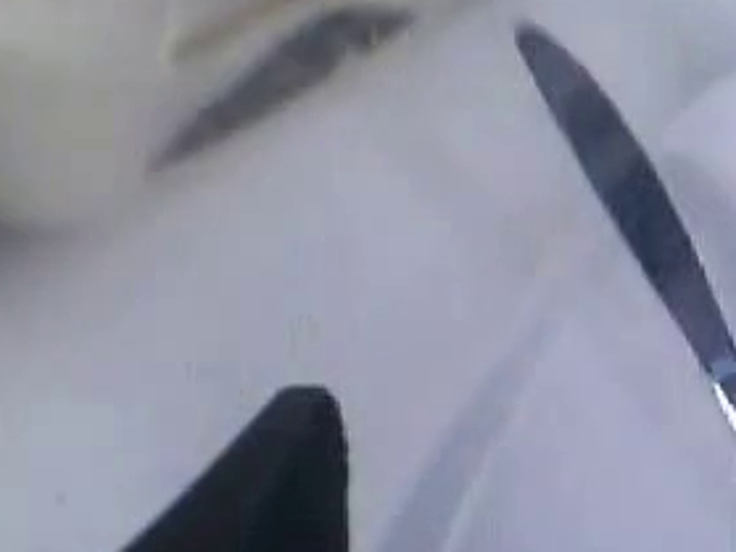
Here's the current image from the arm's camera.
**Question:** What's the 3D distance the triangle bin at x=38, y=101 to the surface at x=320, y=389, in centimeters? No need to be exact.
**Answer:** 11 centimetres

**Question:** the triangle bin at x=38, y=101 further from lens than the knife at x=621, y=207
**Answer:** no

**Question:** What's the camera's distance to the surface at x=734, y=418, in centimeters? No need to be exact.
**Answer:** 32 centimetres

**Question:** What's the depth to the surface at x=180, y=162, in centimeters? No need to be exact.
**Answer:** 32 centimetres

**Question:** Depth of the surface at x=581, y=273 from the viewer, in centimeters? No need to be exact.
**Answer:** 33 centimetres

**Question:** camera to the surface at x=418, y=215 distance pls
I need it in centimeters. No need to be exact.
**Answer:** 33 centimetres

